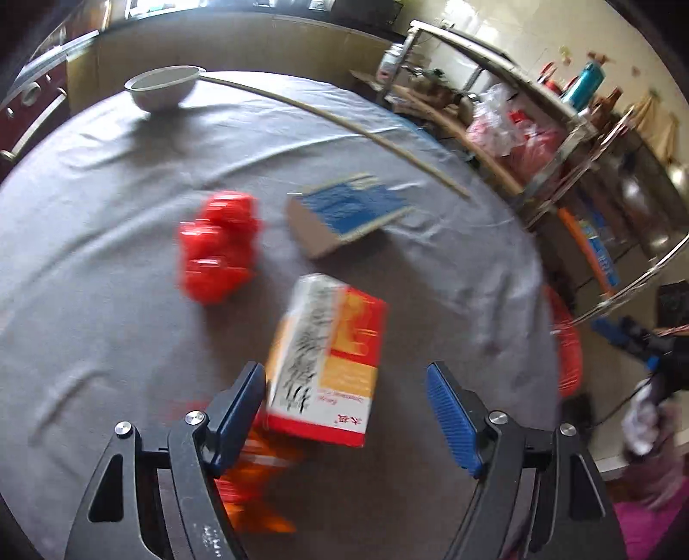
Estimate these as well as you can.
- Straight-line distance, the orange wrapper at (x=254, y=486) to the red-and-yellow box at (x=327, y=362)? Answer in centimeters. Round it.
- Roughly 8 centimeters in a straight line.
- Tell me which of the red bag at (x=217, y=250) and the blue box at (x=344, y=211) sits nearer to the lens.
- The red bag is nearer the lens.
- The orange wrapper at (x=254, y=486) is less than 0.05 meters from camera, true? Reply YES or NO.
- NO
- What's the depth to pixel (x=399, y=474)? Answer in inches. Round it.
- 6 inches, roughly.
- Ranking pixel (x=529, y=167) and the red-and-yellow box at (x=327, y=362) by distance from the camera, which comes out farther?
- Pixel (x=529, y=167), by depth.
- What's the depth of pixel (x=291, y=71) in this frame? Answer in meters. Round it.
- 0.98 meters, roughly.
